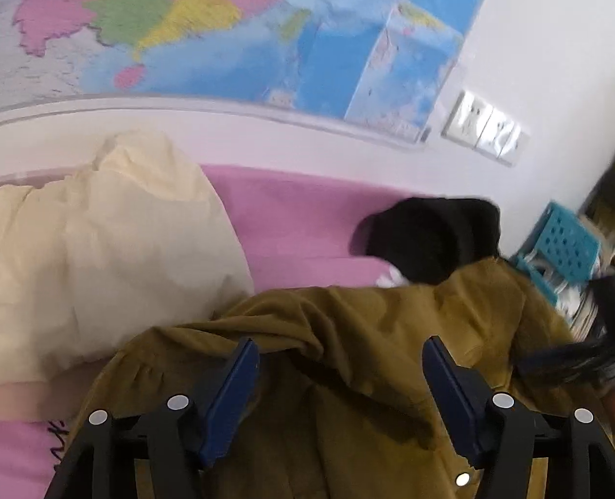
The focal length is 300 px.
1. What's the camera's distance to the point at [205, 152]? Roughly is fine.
35 cm.
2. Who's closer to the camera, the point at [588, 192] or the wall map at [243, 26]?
The wall map at [243, 26].
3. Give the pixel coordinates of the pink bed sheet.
[291, 215]
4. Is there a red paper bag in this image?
No.
